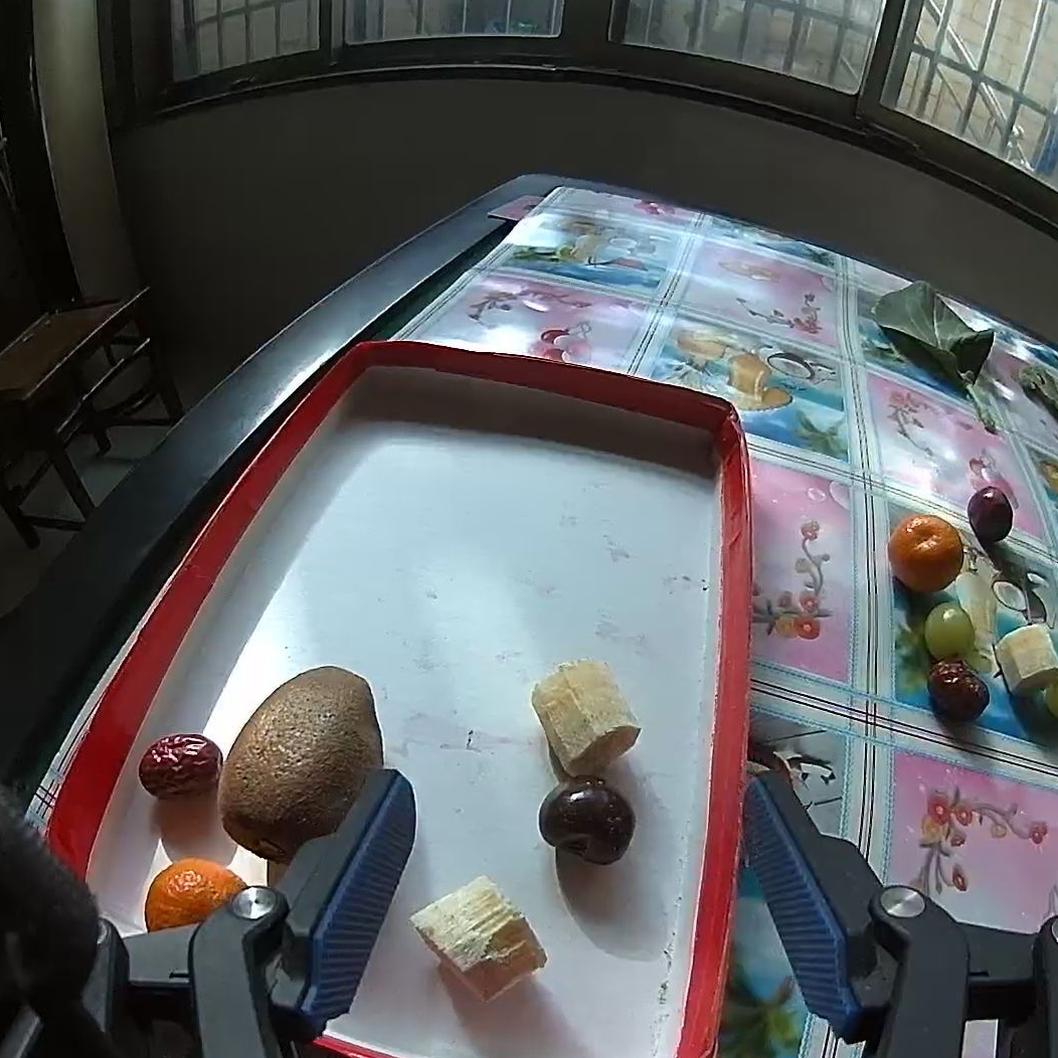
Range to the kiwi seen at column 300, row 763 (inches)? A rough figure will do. Estimated at 6 inches.
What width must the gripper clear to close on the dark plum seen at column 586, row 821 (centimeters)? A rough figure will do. About 3 centimeters.
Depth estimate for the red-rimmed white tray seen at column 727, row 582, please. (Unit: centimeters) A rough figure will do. I'd estimate 23 centimeters.
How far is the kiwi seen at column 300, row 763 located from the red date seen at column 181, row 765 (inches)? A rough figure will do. That's roughly 2 inches.
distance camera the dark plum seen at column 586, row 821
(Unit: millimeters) The depth is 167 millimeters.
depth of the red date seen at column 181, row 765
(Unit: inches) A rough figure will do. 6 inches.
